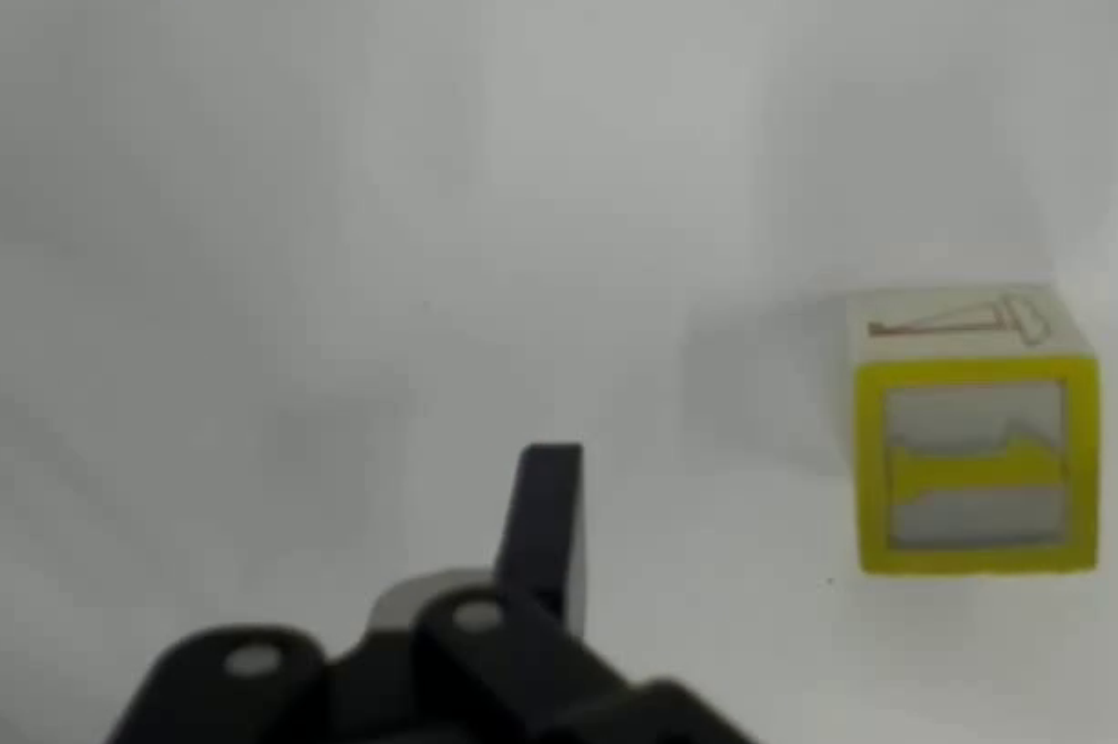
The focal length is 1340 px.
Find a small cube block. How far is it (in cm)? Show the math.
Pixel: (978, 427)
Opposite edges: (855, 434), (1098, 427)
Apparent size = √((1098 − 855)² + (434 − 427)²) = 243 px
Physical size ≈ 2.9 cm
Distance = focal length × physical size ÷ apparent size = 1340 × 2.9 ÷ 243 = 16.0 cm
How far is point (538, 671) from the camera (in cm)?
11.1
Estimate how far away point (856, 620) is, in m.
0.21
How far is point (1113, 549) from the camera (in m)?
0.20
